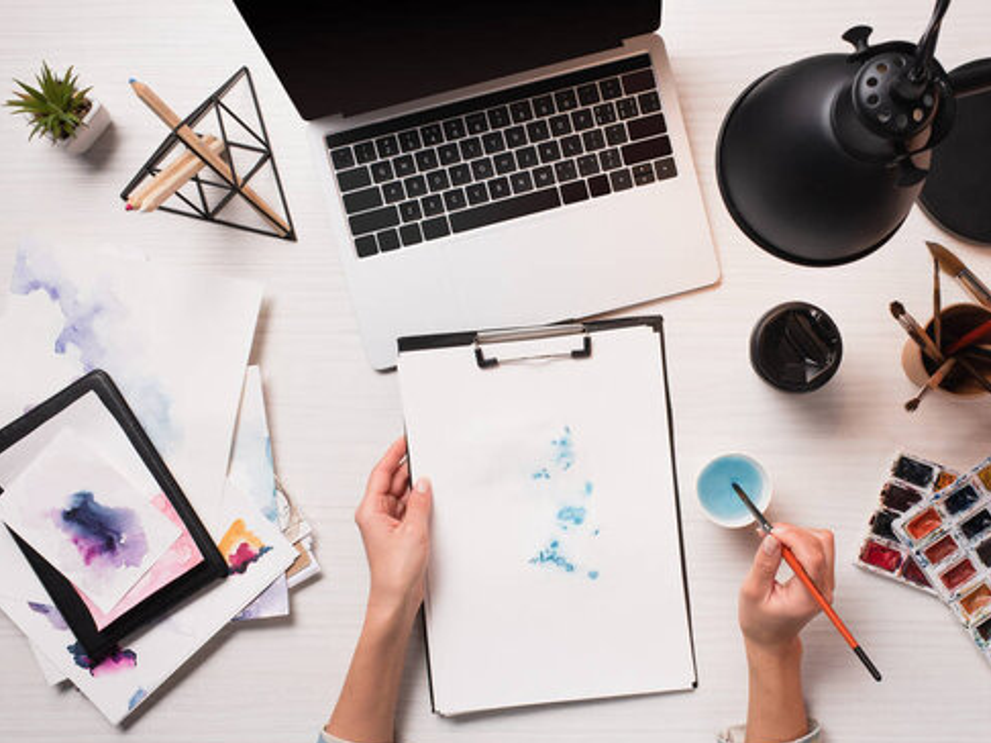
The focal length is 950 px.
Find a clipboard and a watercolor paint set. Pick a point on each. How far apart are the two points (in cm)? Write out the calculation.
Clipboard: at (549, 513), depth ≈ 75.9 cm
Watercolor paint set: at (941, 476), depth ≈ 76.2 cm
Gap in the image plane ≈ 31.7 cm
Depth gap = 76.2 - 75.9 = 0.3 cm
Total distance = √(gap in the image plane² + depth gap²) = √(31.7² + 0.3²) = 31.7 cm
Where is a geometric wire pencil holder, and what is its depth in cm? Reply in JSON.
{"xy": [229, 147], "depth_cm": 80.0}
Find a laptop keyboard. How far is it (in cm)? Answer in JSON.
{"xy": [502, 158], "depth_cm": 76.4}
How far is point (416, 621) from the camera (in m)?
0.772
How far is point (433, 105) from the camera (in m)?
0.764
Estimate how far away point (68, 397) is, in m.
0.776
